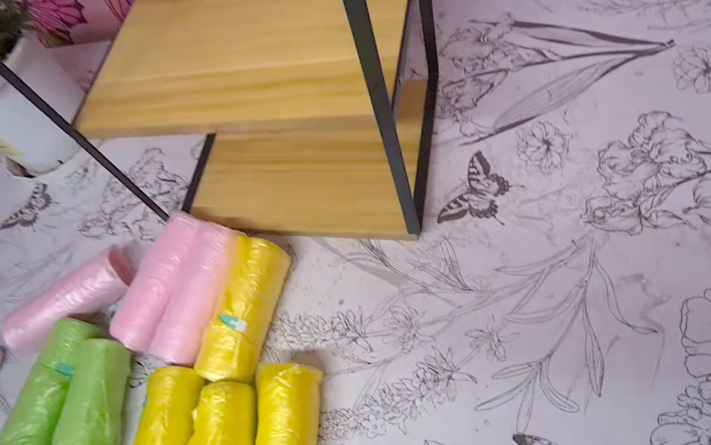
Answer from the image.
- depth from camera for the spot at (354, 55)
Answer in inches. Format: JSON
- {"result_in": 14.3}
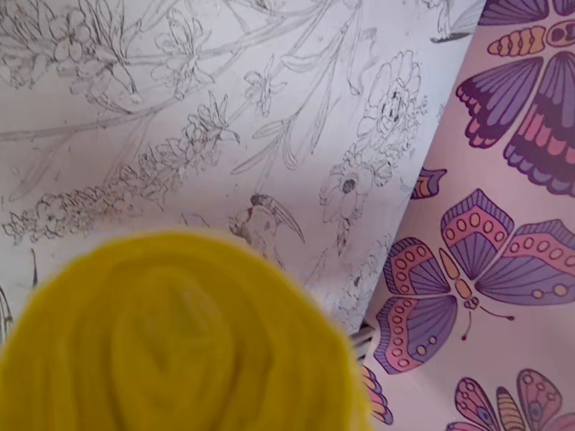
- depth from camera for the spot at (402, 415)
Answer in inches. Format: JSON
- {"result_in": 27.0}
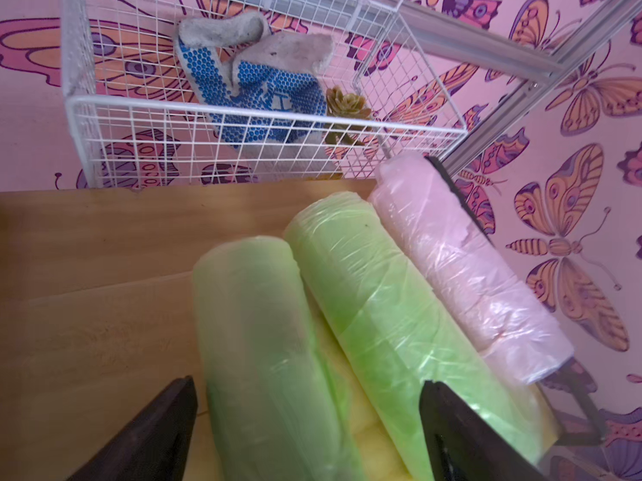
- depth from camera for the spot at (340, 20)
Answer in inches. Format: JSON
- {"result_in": 10.6}
